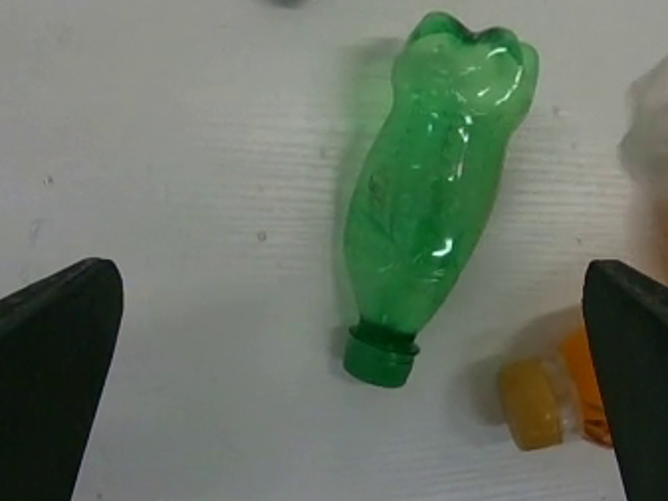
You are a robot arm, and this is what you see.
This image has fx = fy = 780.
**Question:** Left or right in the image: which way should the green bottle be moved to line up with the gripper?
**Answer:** left

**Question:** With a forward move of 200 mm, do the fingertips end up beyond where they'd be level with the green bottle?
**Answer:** Yep

